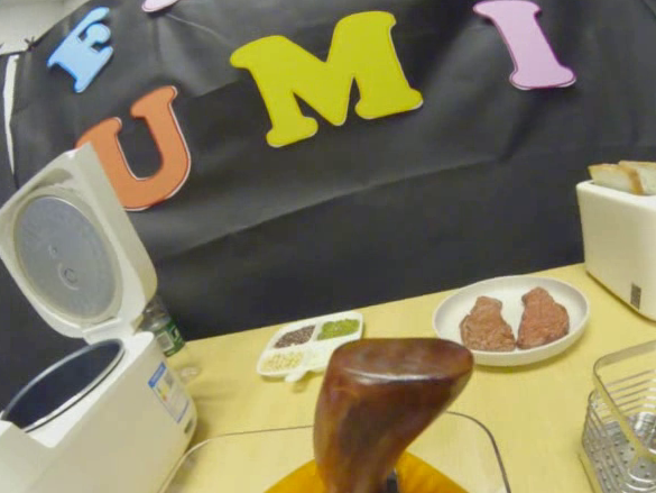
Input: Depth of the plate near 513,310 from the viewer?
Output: From the viewpoint of this photo, the plate near 513,310 is 18.3 inches away.
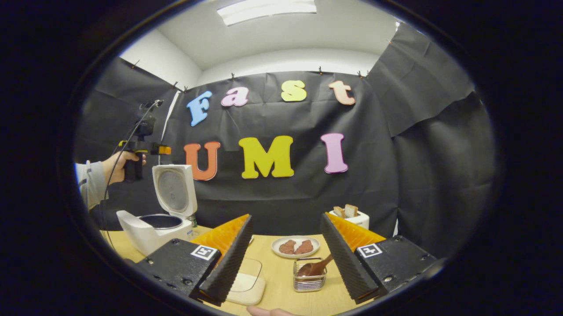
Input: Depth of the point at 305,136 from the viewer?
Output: From the viewpoint of this photo, the point at 305,136 is 37.3 inches away.
